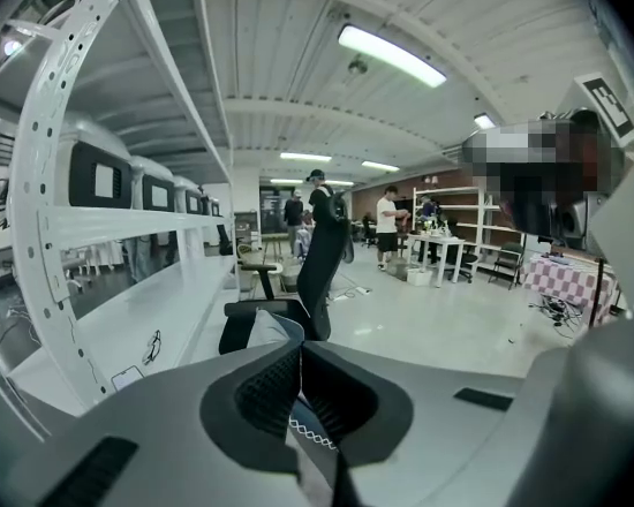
The camera sees the spot at pixel [216, 277] at a depth of 1.1 metres.
In camera coordinates, the spot at pixel [178, 295] has a depth of 0.7 metres.
The front-to-back separation from the spot at pixel [188, 140] back to the spot at pixel [380, 135] is 2.6 metres.
From the viewpoint of this photo, the spot at pixel [326, 166] is 4.9 metres away.
From where the picture was taken, the spot at pixel [405, 119] is about 2.6 metres away.
As the crow flies, the spot at pixel [405, 119] to the spot at pixel [178, 295] is 4.0 metres.
The image puts the spot at pixel [445, 203] at a depth of 4.0 metres.
